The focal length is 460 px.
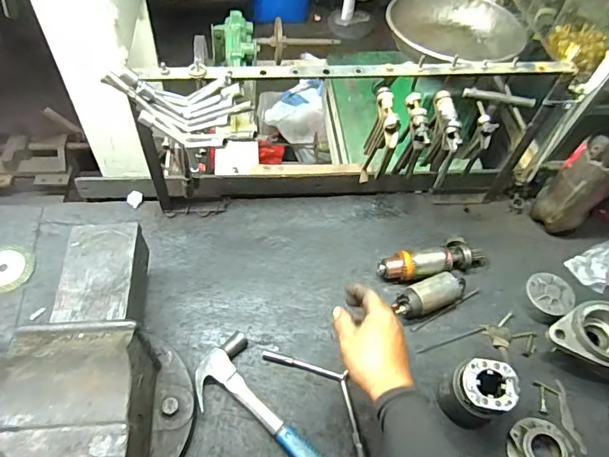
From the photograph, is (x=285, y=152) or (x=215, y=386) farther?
(x=285, y=152)

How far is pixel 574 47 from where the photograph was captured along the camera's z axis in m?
0.923

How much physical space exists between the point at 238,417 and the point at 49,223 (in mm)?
509

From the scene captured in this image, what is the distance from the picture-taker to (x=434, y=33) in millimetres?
933

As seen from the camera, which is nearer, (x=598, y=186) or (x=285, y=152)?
(x=598, y=186)

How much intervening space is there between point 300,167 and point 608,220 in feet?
2.106

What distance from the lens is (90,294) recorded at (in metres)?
0.625

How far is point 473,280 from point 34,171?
1.016 m

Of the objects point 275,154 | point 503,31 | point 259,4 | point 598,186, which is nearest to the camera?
point 598,186

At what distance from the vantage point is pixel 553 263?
0.893 m

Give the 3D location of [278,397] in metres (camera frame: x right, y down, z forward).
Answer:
(-0.041, 0.259, 0.712)

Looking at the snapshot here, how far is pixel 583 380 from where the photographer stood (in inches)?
30.00

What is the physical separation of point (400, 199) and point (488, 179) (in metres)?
0.166

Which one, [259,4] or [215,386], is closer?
[215,386]

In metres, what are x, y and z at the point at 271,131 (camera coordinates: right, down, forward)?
(-0.133, -0.390, 1.862)

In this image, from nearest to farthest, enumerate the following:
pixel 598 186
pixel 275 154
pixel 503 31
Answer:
pixel 598 186 < pixel 503 31 < pixel 275 154

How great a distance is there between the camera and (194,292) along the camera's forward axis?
80.7cm

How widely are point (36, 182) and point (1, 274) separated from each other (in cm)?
36.2

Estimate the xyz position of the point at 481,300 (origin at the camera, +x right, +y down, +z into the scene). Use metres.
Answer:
(0.311, 0.127, 0.833)

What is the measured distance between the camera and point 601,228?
3.076 ft

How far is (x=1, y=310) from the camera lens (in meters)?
0.750

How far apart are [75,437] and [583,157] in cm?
84.1

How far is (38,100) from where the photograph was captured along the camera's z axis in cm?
140.3
